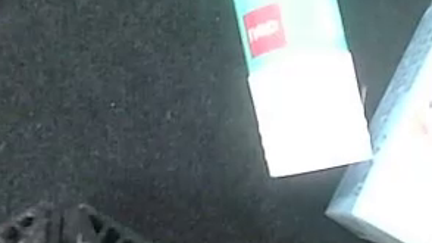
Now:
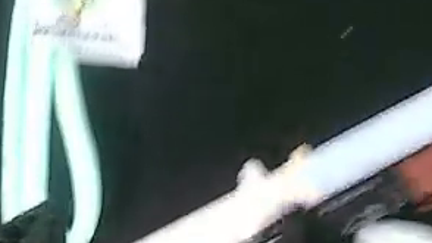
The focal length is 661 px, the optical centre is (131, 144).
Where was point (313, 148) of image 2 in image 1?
out of view
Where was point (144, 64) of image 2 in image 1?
out of view
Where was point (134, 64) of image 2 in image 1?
out of view
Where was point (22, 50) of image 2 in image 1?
out of view
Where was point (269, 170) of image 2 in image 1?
out of view
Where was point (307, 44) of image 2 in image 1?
out of view
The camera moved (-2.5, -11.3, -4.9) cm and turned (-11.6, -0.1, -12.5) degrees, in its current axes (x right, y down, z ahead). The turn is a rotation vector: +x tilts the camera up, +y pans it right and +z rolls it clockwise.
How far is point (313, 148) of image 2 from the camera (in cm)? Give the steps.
In image 1: out of view, so can't triangulate
Depth ~ 17.6 cm
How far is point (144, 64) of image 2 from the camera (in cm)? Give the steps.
In image 1: out of view, so can't triangulate
Depth ~ 17.5 cm
